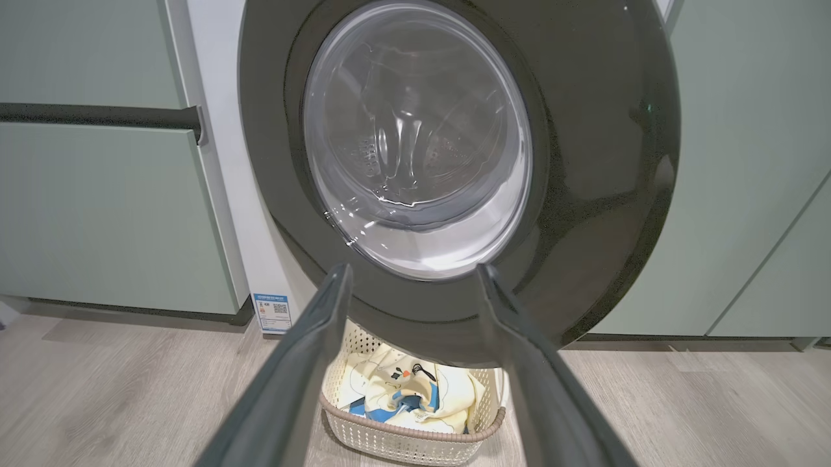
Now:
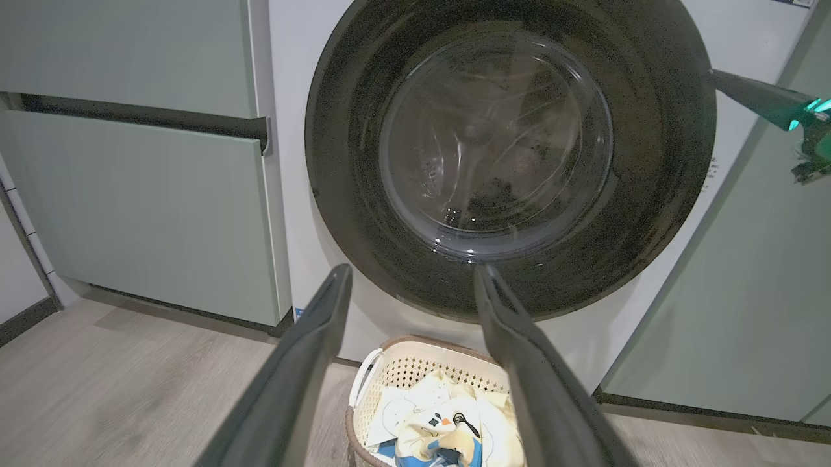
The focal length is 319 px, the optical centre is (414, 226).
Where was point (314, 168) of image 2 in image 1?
[253, 154]
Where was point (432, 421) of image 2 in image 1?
[394, 375]
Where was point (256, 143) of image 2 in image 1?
[189, 133]
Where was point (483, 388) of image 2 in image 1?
hidden
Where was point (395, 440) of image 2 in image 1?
[363, 398]
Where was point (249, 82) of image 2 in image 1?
[174, 72]
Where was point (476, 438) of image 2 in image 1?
[433, 382]
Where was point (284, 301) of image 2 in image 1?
[241, 289]
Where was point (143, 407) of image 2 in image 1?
[110, 410]
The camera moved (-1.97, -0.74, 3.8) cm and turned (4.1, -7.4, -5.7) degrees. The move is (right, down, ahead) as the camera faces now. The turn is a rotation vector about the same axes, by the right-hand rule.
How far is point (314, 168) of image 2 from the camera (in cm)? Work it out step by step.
Same point in image 1: (253, 154)
Lens distortion: small
With the camera's turn undone = (253, 154) rotated by (-4.1, 7.4, 5.7) degrees = (310, 168)
Shift in x = 310 - 314 = -4 px, too small to triangulate
Depth ~ 42.3 cm
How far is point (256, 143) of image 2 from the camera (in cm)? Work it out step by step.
Same point in image 1: (189, 133)
Lens distortion: small
With the camera's turn undone = (189, 133) rotated by (-4.1, 7.4, 5.7) degrees = (257, 145)
Shift in y = 145 - 143 = 2 px, too small to triangulate
Depth ~ 46.8 cm
